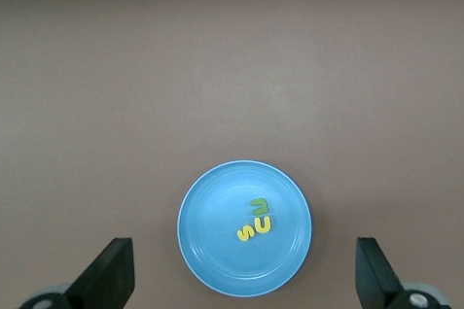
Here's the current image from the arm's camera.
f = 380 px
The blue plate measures 19.8 centimeters across.
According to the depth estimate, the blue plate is 57.4 centimeters from the camera.
